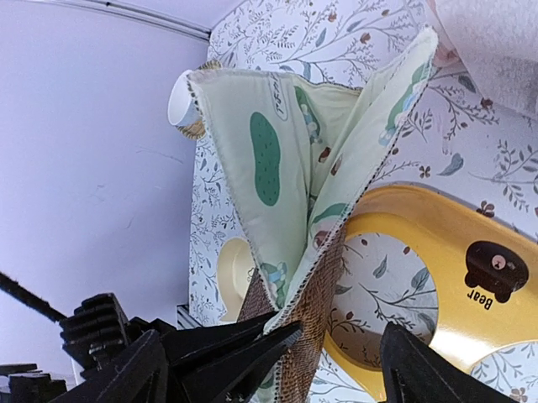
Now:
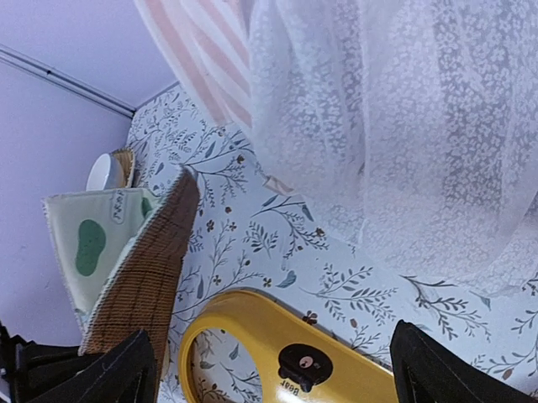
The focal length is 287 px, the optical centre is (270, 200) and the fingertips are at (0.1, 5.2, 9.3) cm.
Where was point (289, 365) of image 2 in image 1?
[479, 268]
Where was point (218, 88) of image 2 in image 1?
out of view
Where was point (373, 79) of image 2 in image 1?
out of view
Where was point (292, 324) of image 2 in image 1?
[467, 218]
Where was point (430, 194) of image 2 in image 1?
out of view
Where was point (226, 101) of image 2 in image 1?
out of view
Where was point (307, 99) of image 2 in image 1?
out of view
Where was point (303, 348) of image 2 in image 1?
[489, 246]
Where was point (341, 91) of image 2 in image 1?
out of view
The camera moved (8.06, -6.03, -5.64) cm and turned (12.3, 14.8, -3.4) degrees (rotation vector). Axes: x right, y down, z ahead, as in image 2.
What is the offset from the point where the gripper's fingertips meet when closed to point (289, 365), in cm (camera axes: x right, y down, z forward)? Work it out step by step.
In image 1: (479, 268)
Lens distortion: too large to triangulate
Depth: about 23.3 cm
Right of the camera: about 1.7 cm
Down from the camera: about 15.2 cm
Offset = (right, down, depth) - fingertips = (1.7, 15.2, 23.3) - (0.1, 5.2, 9.3) = (1.6, 10.0, 14.0) cm
Is that point where the fingertips would close? no
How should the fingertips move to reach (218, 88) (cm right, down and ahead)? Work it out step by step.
In image 1: out of view, so can't triangulate
Depth: about 18.1 cm
Right of the camera: about -3.5 cm
Down from the camera: about -7.5 cm
Offset = (right, down, depth) - fingertips = (-3.5, -7.5, 18.1) - (0.1, 5.2, 9.3) = (-3.6, -12.7, 8.8) cm
Is that point where the fingertips would close? no
